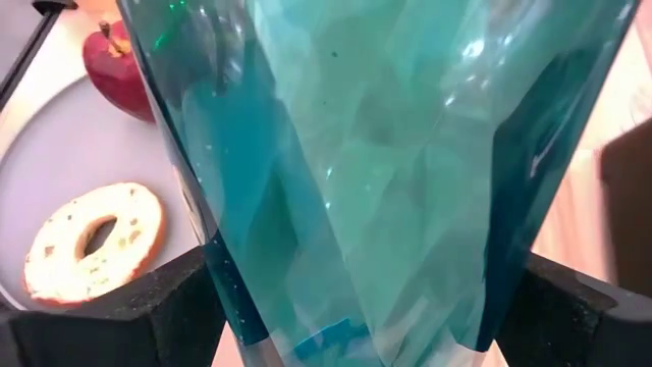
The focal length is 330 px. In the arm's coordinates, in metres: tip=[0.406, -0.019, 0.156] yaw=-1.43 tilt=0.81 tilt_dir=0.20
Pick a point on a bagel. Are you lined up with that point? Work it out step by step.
Bagel: at (68, 276)
Going straight down, the gripper lands at: (351, 299)
Gap right in the picture ≈ -0.213 m
Gap up in the picture ≈ 0.015 m
Picture right, in the arm's axes = (cos(yaw), sin(yaw)) = (cos(-1.43), sin(-1.43)) = (0.140, -0.990)
Picture up, in the arm's axes = (-sin(yaw), cos(yaw)) = (0.990, 0.140)
Move = gap right × picture right + gap up × picture up = -0.213 × (0.140, -0.990) + 0.015 × (0.990, 0.140) = (-0.015, 0.213) m
Target = tip + move = (0.406, -0.019) + (-0.015, 0.213) = (0.391, 0.194) m
Length of the move = √((-0.015)² + 0.213²) = 0.214 m
Lined up (within 0.02 m)? 0.214 ≥ 0.02, so no
